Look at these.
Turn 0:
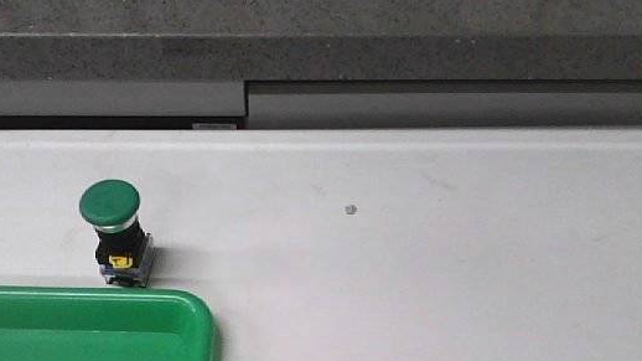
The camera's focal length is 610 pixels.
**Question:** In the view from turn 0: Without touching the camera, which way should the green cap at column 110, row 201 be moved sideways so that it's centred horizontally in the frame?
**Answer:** right

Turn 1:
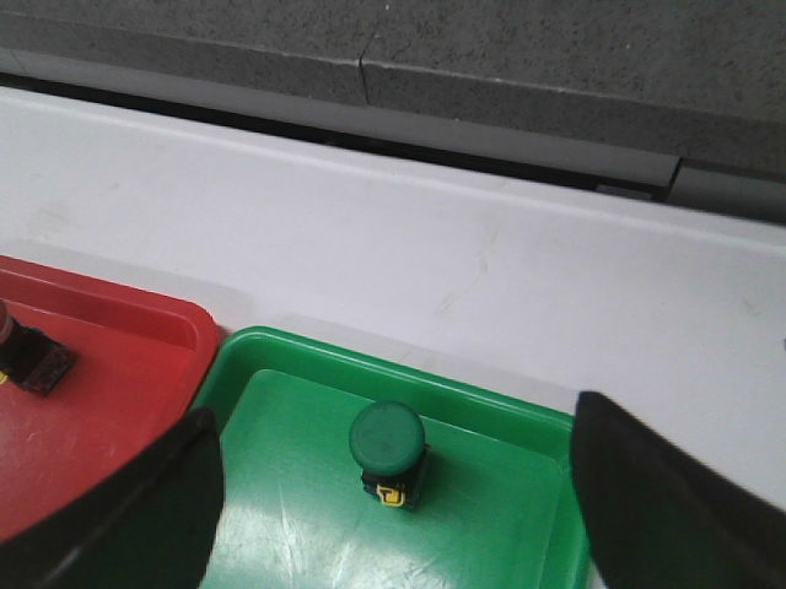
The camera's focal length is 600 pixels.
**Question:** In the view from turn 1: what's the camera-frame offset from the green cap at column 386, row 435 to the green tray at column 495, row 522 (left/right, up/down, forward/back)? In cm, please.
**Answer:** 6.2cm right, 6.1cm down, 4.7cm forward

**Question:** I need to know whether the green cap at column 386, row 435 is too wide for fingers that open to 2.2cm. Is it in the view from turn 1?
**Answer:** yes

